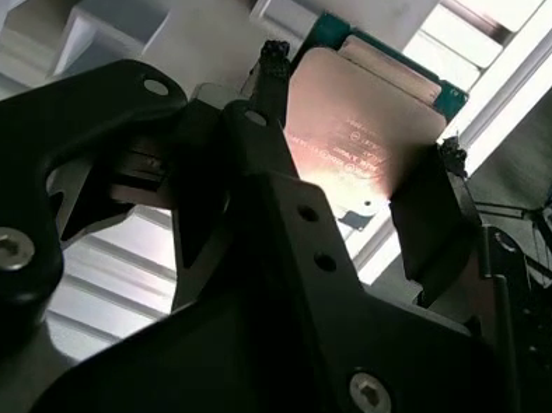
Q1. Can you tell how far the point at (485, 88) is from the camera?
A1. 286 millimetres

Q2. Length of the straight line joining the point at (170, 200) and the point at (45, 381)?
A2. 52 millimetres

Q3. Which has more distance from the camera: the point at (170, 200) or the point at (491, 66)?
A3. the point at (491, 66)

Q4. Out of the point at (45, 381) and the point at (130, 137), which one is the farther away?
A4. the point at (130, 137)

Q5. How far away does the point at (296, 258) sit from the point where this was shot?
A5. 76 millimetres

